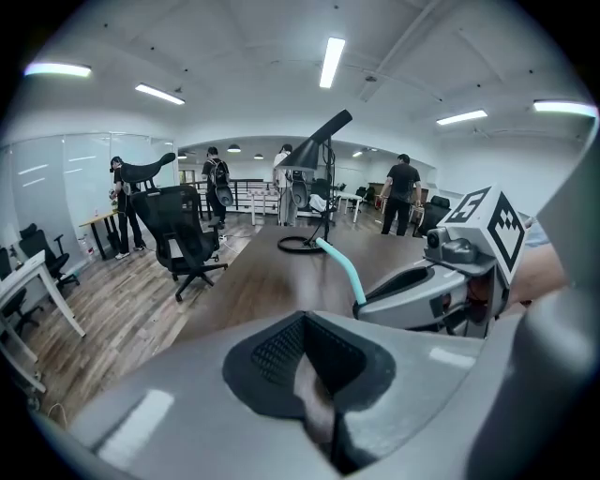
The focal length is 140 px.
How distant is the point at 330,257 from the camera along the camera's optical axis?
50.1 cm

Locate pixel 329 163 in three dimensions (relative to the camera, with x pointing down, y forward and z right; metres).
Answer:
(-0.269, 0.446, 0.097)

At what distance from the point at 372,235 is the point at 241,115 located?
4.169 m

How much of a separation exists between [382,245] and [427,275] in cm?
58.3

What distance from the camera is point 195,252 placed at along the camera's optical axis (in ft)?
3.207

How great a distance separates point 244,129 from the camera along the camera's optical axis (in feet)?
9.497

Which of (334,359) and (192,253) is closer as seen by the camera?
(334,359)

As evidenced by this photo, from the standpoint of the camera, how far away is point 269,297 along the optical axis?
30.6cm

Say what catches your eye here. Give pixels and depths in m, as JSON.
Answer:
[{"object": "office chair", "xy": [183, 238], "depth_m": 0.880}, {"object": "straw", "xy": [352, 275], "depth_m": 0.130}]

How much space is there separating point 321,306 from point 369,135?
4.210 m

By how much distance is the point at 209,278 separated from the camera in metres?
1.231

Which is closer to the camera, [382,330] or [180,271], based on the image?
[382,330]

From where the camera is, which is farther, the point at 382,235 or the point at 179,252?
the point at 179,252

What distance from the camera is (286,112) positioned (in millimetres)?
2702

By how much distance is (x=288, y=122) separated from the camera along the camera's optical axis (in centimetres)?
282.0

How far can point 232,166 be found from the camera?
3991 millimetres

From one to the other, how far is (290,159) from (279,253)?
0.327 metres

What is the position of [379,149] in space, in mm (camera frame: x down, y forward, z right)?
(-2427, 3062, 2044)
